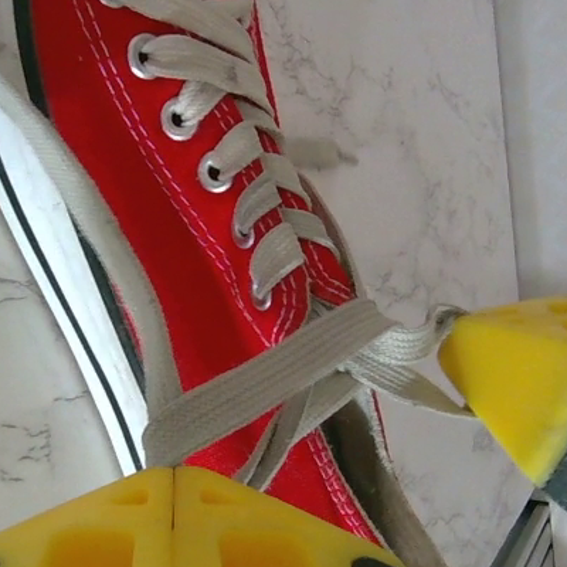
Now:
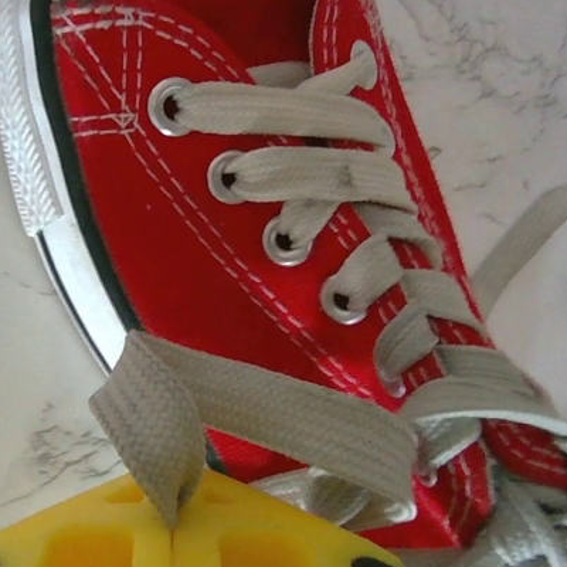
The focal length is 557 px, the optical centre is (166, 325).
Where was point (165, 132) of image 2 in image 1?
[102, 0]
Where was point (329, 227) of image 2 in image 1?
[214, 112]
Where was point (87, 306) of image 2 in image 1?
[9, 137]
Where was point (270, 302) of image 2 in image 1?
[159, 167]
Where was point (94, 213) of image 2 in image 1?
[35, 49]
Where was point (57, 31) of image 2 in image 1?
out of view
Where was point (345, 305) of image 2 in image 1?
[216, 176]
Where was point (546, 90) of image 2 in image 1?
[336, 104]
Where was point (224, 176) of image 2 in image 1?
[140, 54]
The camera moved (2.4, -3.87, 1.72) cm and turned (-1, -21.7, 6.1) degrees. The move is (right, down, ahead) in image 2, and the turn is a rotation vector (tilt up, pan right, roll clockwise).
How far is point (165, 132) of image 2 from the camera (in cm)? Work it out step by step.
In image 1: (102, 0)
Lens distortion: small
With the camera's turn undone = (102, 0) rotated by (1, 21.7, -6.1) degrees = (280, -22)
Parallax in y = -22 - 132 = -154 px
Pixels from centre = -22 - 325 = -347 px
Depth = (focal length · move down - pixels from centre · move ahead) / parallax = (557 · (-3.87) - (-347) · 1.72) / (-154) = (-2155.59 - (-596.84)) / (-154) = -1558.75 / (-154) = 10.1 cm
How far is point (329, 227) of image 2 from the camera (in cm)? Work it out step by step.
In image 1: (214, 112)
Lens distortion: small
With the camera's turn undone = (214, 112) rotated by (1, 21.7, -6.1) degrees = (418, 61)
Parallax in y = 61 - 227 = -166 px
Pixels from centre = 61 - 325 = -264 px
Depth = (focal length · move down - pixels from centre · move ahead) / parallax = (557 · (-3.87) - (-264) · 1.72) / (-166) = (-2155.59 - (-454.08)) / (-166) = -1701.51 / (-166) = 10.3 cm
